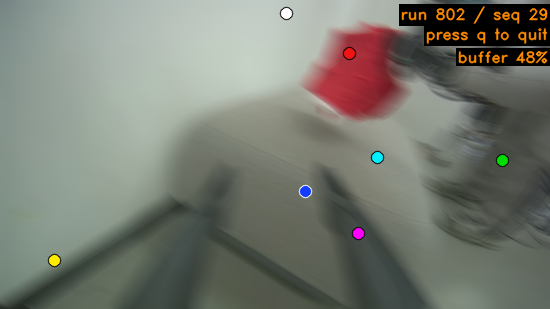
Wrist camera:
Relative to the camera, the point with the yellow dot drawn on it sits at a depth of 36.7 cm.
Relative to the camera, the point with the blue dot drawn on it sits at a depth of 37.4 cm.
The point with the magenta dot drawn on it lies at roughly 9.7 cm from the camera.
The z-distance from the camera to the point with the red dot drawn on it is 38.5 cm.
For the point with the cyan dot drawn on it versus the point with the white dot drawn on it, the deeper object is the point with the white dot drawn on it.
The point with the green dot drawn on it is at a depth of 90.4 cm.
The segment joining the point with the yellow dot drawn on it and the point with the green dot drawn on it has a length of 156.2 cm.
